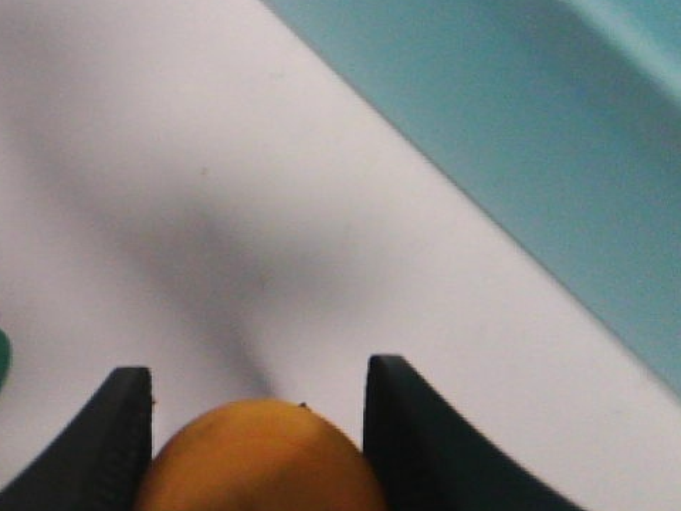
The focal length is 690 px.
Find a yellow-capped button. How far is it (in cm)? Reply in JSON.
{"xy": [264, 488], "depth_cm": 9.7}
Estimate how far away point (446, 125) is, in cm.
20.3
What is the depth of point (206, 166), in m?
0.22
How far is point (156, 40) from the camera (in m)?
0.23
